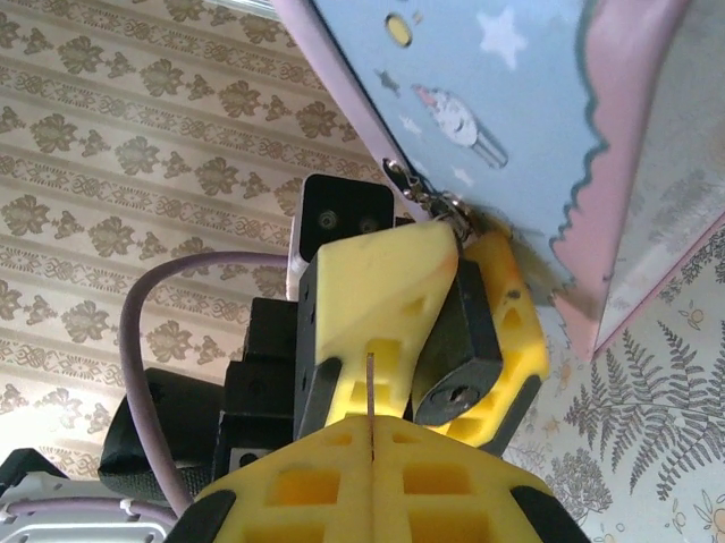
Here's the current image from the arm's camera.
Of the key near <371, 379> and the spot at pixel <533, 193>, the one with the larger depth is the key near <371, 379>.
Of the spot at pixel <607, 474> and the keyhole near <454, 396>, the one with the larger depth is the spot at pixel <607, 474>.
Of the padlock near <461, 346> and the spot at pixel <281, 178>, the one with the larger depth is the spot at pixel <281, 178>.
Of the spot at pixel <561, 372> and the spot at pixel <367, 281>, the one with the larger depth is the spot at pixel <561, 372>.
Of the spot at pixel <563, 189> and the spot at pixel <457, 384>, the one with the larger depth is the spot at pixel <457, 384>.
